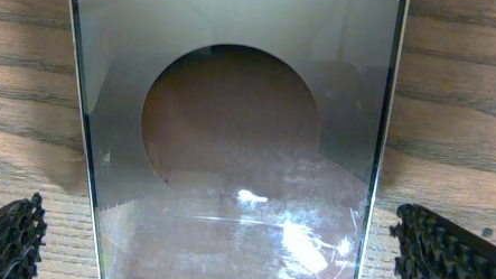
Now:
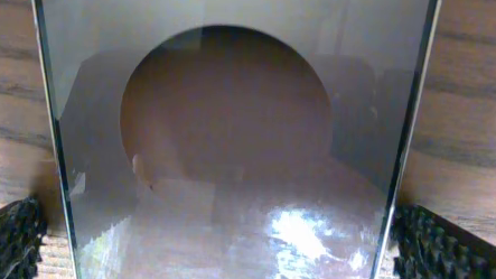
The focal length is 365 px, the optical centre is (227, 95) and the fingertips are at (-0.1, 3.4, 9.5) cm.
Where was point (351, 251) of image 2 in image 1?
[338, 238]
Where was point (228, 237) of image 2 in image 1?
[232, 225]
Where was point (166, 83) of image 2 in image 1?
[179, 93]
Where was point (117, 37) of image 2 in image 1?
[140, 55]
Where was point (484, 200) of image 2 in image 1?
[456, 194]
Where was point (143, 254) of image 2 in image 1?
[158, 242]
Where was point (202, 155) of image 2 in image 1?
[209, 154]
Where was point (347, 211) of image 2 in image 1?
[335, 201]
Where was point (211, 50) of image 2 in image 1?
[220, 63]
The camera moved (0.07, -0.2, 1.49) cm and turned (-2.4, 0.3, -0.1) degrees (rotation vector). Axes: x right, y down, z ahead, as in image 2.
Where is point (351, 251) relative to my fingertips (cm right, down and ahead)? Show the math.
Same point in image 1: (338, 238)
Lens distortion: small
Without the rotation = (338, 238) rotated by (2.4, -0.3, 0.1) degrees = (334, 221)
Disparity in y = 221 − 251 = -30 px
Pixels from centre = 221 − 95 = 126 px
Depth = (focal length × move down − pixels from centre × move ahead) / disparity = (365 × (-0.2) − 126 × 1.49) / (-30) = (-73 − 187.74) / (-30) = -260.74 / (-30) = 8.7 cm
Right of the camera = (x − centre x) × depth / focal length = (351 − 227) × 8.7 / 365 = 3.0 cm
Down from the camera = (y − centre y) × depth / focal length = (251 − 95) × 8.7 / 365 = 3.7 cm
Offset = (right, down, depth) − fingertips = (3.0, 3.7, 8.7) − (-0.1, 3.4, 9.5) = (3.1, 0.3, -0.8) cm
Is that point where the fingertips would close? maybe
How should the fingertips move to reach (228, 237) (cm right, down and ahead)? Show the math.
Same point in image 1: (232, 225)
Lens distortion: small
Without the rotation = (232, 225) rotated by (2.4, -0.3, 0.1) degrees = (230, 208)
Disparity in y = 208 − 237 = -29 px
Pixels from centre = 208 − 95 = 113 px
Depth = (focal length × move down − pixels from centre × move ahead) / disparity = (365 × (-0.2) − 113 × 1.49) / (-29) = (-73 − 168.37) / (-29) = -241.37 / (-29) = 8.3 cm
Right of the camera = (x − centre x) × depth / focal length = (228 − 227) × 8.3 / 365 = 0.0 cm
Down from the camera = (y − centre y) × depth / focal length = (237 − 95) × 8.3 / 365 = 3.2 cm
Offset = (right, down, depth) − fingertips = (0.0, 3.2, 8.3) − (-0.1, 3.4, 9.5) = (0.1, -0.2, -1.2) cm
Is that point where the fingertips would close? yes
